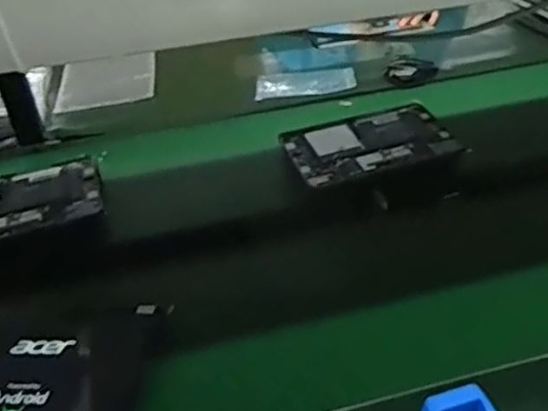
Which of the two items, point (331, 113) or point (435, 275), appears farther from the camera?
point (331, 113)

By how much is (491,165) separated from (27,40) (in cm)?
73.4

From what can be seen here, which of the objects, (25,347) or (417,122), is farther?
(417,122)

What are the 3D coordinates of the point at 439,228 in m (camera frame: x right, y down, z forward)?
(0.233, 0.031, 0.921)

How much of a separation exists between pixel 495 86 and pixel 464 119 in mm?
145

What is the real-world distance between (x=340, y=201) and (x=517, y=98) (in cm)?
43.8

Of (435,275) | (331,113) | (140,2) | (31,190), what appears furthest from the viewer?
(331,113)

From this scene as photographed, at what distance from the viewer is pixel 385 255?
3.007 ft

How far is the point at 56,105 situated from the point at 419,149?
70.4cm

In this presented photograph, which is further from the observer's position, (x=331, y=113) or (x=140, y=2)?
(x=331, y=113)

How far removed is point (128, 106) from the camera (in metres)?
1.258

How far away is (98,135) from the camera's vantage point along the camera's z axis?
1.179m

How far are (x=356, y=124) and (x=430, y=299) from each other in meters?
0.395

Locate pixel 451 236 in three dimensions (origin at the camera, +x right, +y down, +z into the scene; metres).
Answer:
(0.248, 0.043, 0.913)

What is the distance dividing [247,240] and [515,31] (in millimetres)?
828

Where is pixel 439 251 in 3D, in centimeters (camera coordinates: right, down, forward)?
(23.1, 6.3, 90.8)

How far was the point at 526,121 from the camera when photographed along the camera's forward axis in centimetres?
108.6

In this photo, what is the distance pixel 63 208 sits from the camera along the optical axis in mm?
970

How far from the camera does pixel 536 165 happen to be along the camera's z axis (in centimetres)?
97.0

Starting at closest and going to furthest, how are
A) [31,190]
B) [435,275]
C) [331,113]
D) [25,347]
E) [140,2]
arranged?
[140,2], [25,347], [435,275], [31,190], [331,113]

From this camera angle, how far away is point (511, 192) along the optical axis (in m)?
0.935

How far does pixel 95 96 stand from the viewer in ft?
4.366

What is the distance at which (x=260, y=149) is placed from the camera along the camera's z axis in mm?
1089
